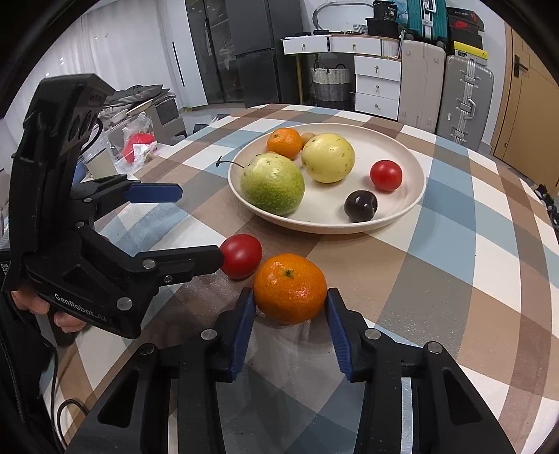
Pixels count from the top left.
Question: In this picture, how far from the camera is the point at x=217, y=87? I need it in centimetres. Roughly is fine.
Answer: Around 212 cm.

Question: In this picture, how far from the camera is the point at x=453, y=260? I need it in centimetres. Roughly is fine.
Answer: Around 14 cm.

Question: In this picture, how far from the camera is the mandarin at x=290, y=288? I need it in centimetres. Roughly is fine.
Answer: Around 11 cm.

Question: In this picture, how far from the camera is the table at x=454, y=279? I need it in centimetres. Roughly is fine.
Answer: Around 13 cm.

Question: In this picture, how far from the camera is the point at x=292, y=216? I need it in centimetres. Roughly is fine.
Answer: Around 19 cm.

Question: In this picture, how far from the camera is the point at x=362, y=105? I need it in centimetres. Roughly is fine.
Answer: Around 139 cm.

